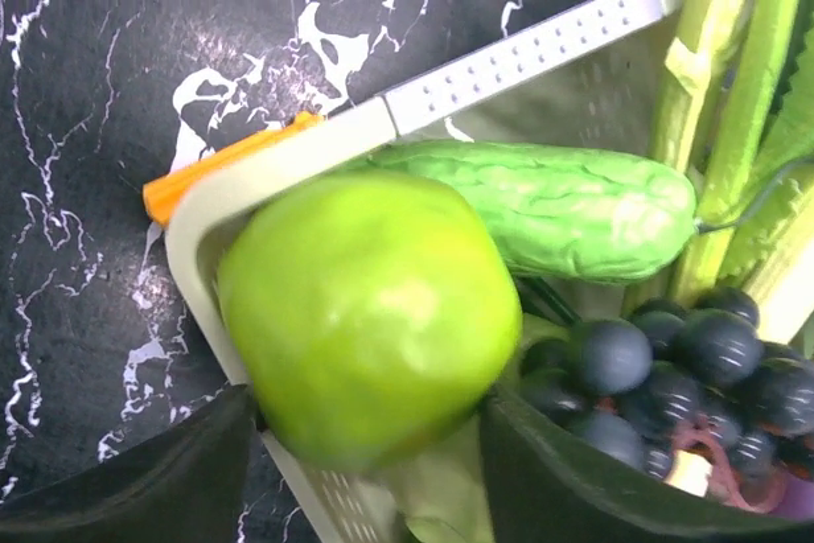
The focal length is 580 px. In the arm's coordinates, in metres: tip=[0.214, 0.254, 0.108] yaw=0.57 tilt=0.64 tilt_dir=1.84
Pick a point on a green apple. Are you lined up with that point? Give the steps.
Green apple: at (370, 319)
Spot straight below the gripper: (363, 396)
Error right in the picture ≈ -0.005 m
Error up in the picture ≈ 0.029 m
Picture right, in the arm's axes = (cos(yaw), sin(yaw)) = (cos(0.57), sin(0.57)) = (0.842, 0.540)
Picture up, in the arm's axes = (-sin(yaw), cos(yaw)) = (-0.540, 0.842)
Move = error right × picture right + error up × picture up = -0.005 × (0.842, 0.540) + 0.029 × (-0.540, 0.842) = (-0.020, 0.022) m
New position = tip + move = (0.214, 0.254) + (-0.020, 0.022) = (0.194, 0.276) m
Length of the move = √((-0.020)² + 0.022²) = 0.030 m
Lined up (within 0.02 m)? 0.030 ≥ 0.02, so no
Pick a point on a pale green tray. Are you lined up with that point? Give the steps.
Pale green tray: at (525, 60)
Spot straight below the gripper: (363, 396)
Error right in the picture ≈ 0.044 m
Error up in the picture ≈ 0.085 m
Picture right, in the arm's axes = (cos(yaw), sin(yaw)) = (cos(0.57), sin(0.57)) = (0.842, 0.540)
Picture up, in the arm's axes = (-sin(yaw), cos(yaw)) = (-0.540, 0.842)
Move = error right × picture right + error up × picture up = 0.044 × (0.842, 0.540) + 0.085 × (-0.540, 0.842) = (-0.009, 0.095) m
New position = tip + move = (0.214, 0.254) + (-0.009, 0.095) = (0.205, 0.349) m
Length of the move = √((-0.009)² + 0.095²) = 0.095 m
Lined up (within 0.02 m)? 0.095 ≥ 0.02, so no
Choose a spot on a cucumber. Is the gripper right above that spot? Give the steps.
Cucumber: at (550, 204)
Spot straight below the gripper: (363, 396)
Error right in the picture ≈ 0.056 m
Error up in the picture ≈ 0.048 m
Picture right, in the arm's axes = (cos(yaw), sin(yaw)) = (cos(0.57), sin(0.57)) = (0.842, 0.540)
Picture up, in the arm's axes = (-sin(yaw), cos(yaw)) = (-0.540, 0.842)
Move = error right × picture right + error up × picture up = 0.056 × (0.842, 0.540) + 0.048 × (-0.540, 0.842) = (0.021, 0.071) m
New position = tip + move = (0.214, 0.254) + (0.021, 0.071) = (0.235, 0.325) m
Length of the move = √(0.021² + 0.071²) = 0.074 m
Lined up (within 0.02 m)? 0.074 ≥ 0.02, so no
